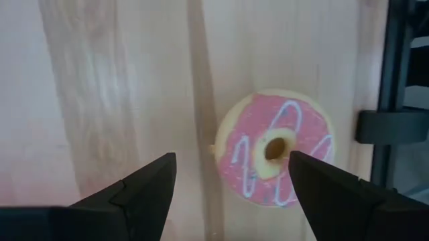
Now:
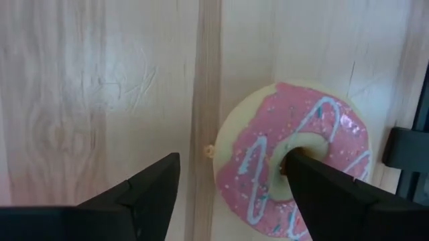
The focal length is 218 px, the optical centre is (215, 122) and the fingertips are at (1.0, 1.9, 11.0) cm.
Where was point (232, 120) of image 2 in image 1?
[223, 126]
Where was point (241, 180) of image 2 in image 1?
[234, 167]
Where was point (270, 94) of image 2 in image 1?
[248, 104]
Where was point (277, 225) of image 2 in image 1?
[266, 196]
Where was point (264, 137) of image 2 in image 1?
[246, 136]
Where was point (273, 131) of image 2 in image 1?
[252, 131]
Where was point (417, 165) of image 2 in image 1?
[386, 139]
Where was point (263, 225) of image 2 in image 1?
[255, 197]
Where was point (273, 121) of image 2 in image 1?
[251, 124]
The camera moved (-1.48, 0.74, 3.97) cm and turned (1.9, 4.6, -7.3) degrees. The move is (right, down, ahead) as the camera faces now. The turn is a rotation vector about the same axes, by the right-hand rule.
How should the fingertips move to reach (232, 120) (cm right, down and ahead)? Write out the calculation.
In image 1: (223, 126)
Lens distortion: small
Corrected for the turn = (223, 126) rotated by (-1.9, -4.6, 7.3) degrees = (204, 133)
Shift in x = 204 - 232 = -28 px
Pixels from centre = 204 - 215 = -11 px
Depth = (focal length · move right - pixels from centre · move ahead) / shift = (218 · (-1.48) - (-11) · 3.97) / (-28) = (-322.64 - (-43.67)) / (-28) = -278.97 / (-28) = 10.0 cm
Right of the camera = (x - centre x) · depth / focal length = (232 - 215) · 10.0 / 218 = 0.8 cm
Down from the camera = (y - centre y) · depth / focal length = (120 - 122) · 10.0 / 218 = -0.1 cm
From the fingertips = (right, down, depth) - fingertips = (0.8, -0.1, 10.0) - (1.0, 1.9, 11.0) = (-0.2, -2.0, -1.0) cm
Between the fingers? no
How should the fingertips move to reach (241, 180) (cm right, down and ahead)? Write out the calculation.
In image 1: (234, 167)
Lens distortion: small
Corrected for the turn = (234, 167) rotated by (-1.9, -4.6, 7.3) degrees = (210, 175)
Shift in x = 210 - 241 = -31 px
Pixels from centre = 210 - 215 = -5 px
Depth = (focal length · move right - pixels from centre · move ahead) / shift = (218 · (-1.48) - (-5) · 3.97) / (-31) = (-322.64 - (-19.85)) / (-31) = -302.79 / (-31) = 9.8 cm
Right of the camera = (x - centre x) · depth / focal length = (241 - 215) · 9.8 / 218 = 1.2 cm
Down from the camera = (y - centre y) · depth / focal length = (180 - 122) · 9.8 / 218 = 2.6 cm
From the fingertips = (right, down, depth) - fingertips = (1.2, 2.6, 9.8) - (1.0, 1.9, 11.0) = (0.2, 0.7, -1.2) cm
Between the fingers? yes
